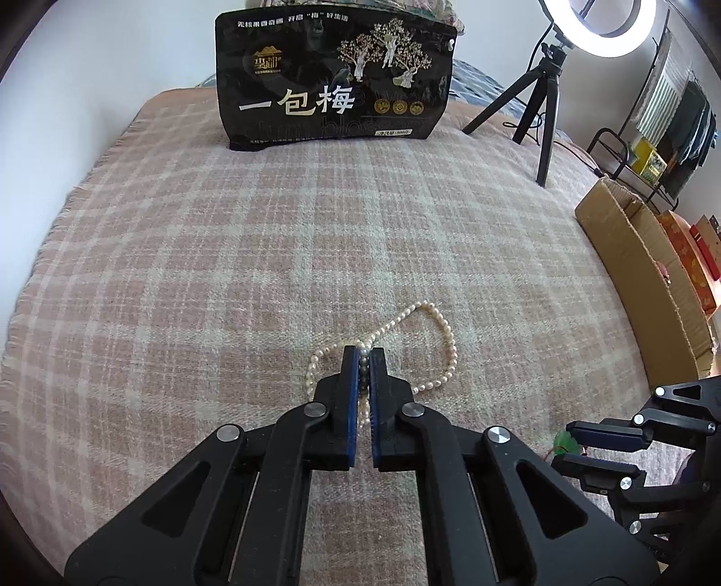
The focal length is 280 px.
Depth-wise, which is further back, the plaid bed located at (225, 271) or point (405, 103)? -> point (405, 103)
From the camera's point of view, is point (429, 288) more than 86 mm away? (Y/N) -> Y
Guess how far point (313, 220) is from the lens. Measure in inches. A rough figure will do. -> approximately 7 in
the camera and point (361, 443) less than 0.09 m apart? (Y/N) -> N
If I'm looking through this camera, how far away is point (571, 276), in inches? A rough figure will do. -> approximately 8 in
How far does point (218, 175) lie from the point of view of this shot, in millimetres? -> approximately 206 mm
